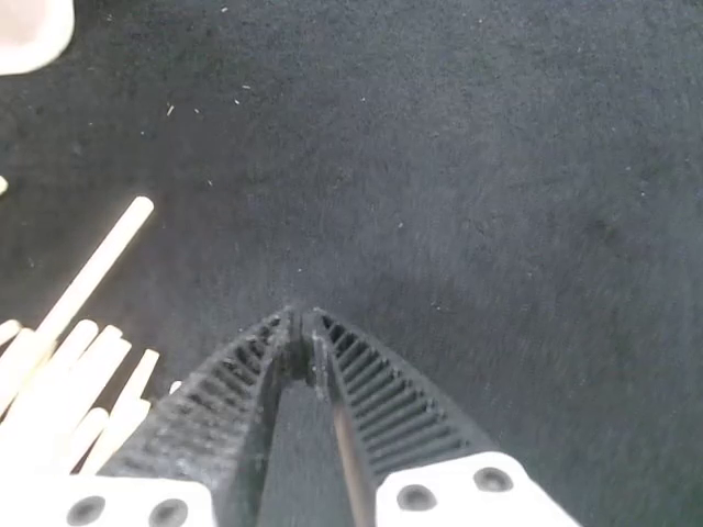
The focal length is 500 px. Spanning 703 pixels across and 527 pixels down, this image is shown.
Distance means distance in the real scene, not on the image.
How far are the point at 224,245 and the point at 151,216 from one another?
0.025 meters

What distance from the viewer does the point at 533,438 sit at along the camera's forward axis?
0.148 m

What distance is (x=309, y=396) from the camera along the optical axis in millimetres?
149

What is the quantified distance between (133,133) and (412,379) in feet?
0.400

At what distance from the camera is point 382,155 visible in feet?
0.536

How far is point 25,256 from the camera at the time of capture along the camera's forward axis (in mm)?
157

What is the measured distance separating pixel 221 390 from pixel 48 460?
0.076 meters

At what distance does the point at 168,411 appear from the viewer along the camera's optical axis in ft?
0.317

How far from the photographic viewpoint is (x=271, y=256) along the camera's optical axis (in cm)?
15.7

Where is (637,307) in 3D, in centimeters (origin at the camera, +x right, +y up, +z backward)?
(9.0, -1.6, -15.5)

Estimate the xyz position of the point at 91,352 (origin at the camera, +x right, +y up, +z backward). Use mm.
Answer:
(-75, -29, -148)

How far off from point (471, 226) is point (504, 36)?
0.068m

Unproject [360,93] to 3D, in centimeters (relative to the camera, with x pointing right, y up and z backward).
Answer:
(0.5, 5.4, -16.7)

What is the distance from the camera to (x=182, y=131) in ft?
0.540

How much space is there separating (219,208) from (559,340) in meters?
0.114

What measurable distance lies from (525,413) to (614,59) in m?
0.121

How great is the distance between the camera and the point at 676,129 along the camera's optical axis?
6.49 inches

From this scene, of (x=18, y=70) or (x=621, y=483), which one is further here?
(x=18, y=70)

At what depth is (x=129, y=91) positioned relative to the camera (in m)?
0.167
